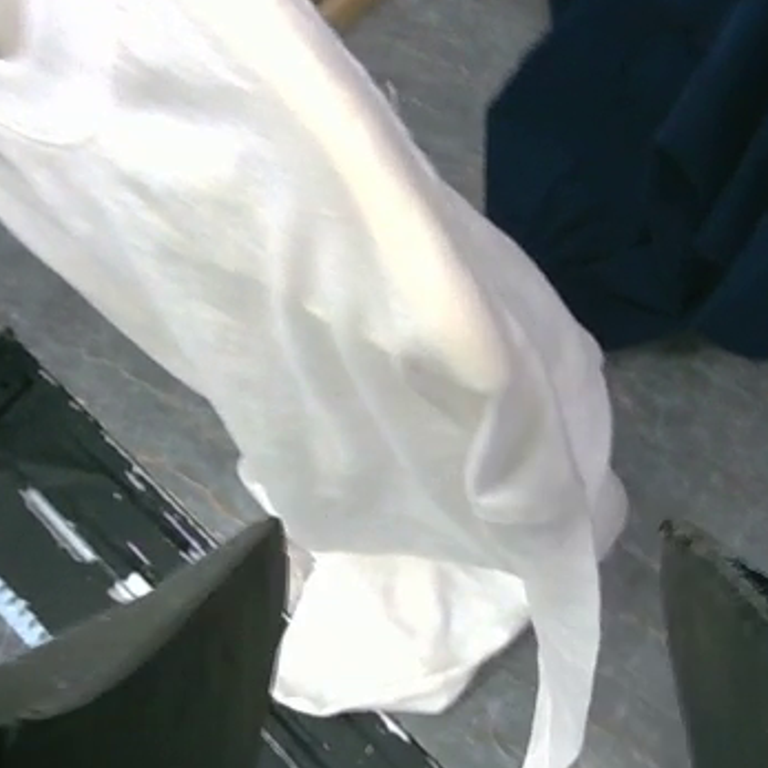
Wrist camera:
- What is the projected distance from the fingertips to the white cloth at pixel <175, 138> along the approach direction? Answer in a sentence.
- In the pointing direction, the distance still to close between the jaws and the white cloth at pixel <175, 138> is 7.1 cm.
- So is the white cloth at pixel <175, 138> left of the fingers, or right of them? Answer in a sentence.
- Compared with the jaws, the white cloth at pixel <175, 138> is off to the left.
